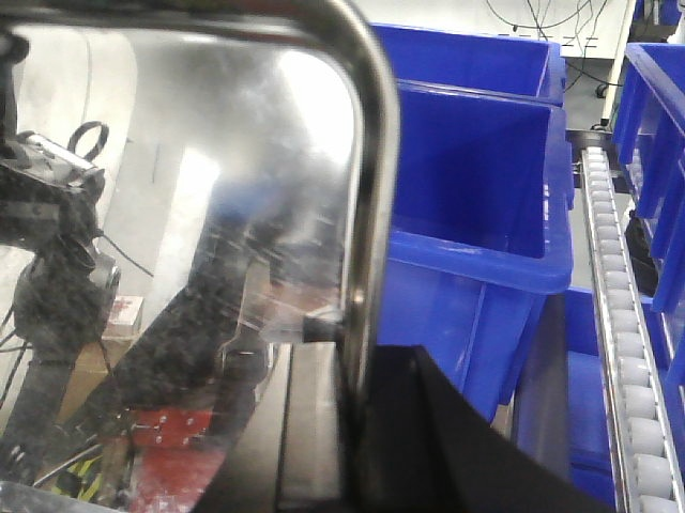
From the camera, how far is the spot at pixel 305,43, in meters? Approximately 0.129 m.
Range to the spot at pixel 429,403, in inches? Approximately 3.3 in.
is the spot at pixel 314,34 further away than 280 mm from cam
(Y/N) N.
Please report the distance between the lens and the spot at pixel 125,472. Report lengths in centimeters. Approximately 17.7 cm.
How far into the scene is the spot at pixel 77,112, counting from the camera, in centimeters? Approximately 16.3 cm.
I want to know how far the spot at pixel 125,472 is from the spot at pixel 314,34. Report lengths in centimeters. Approximately 15.1 cm.
